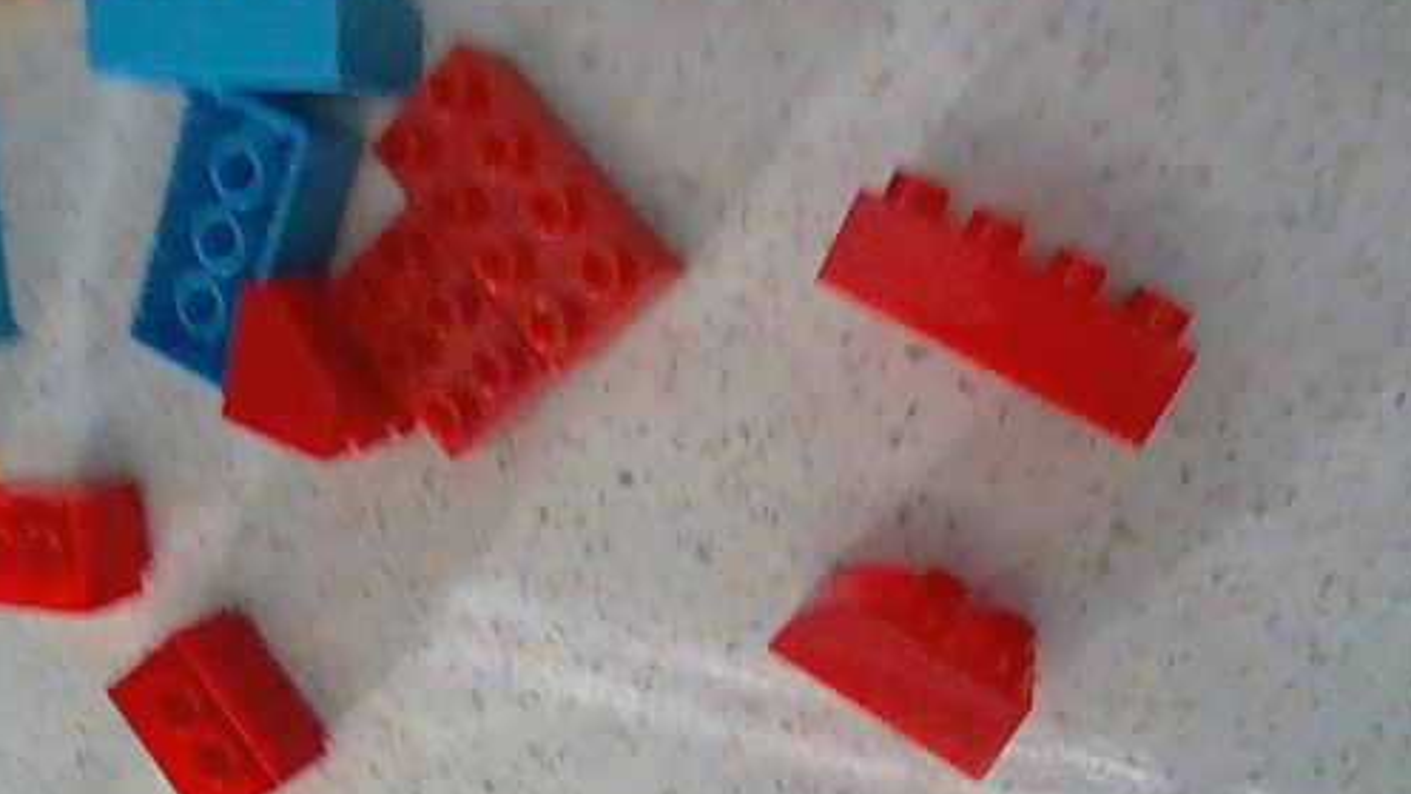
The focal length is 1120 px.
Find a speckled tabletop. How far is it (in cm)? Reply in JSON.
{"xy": [1383, 120], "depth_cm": 19.5}
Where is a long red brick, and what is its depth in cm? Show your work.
Location: (1008, 305)
Edge pixels: (845, 217), (1177, 387)
Span in the image = sqrt((1177 - 845)^2 + (387 - 217)^2) = 373 px
Real span: about 6.3 cm
Depth = focal length * real span / span in the image = 1120 * 6.3 / 373 = 18.9 cm
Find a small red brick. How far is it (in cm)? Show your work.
Location: (217, 712)
Edge pixels: (167, 642), (271, 792)
Span in the image = sqrt((271 - 167)^2 + (792 - 642)^2) = 183 px
Real span: about 4.5 cm
Depth = focal length * real span / span in the image = 1120 * 4.5 / 183 = 27.5 cm
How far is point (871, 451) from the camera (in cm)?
23.5
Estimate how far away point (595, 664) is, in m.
0.265
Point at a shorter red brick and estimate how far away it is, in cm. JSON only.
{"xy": [908, 661], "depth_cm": 20.9}
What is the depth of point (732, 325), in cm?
23.8
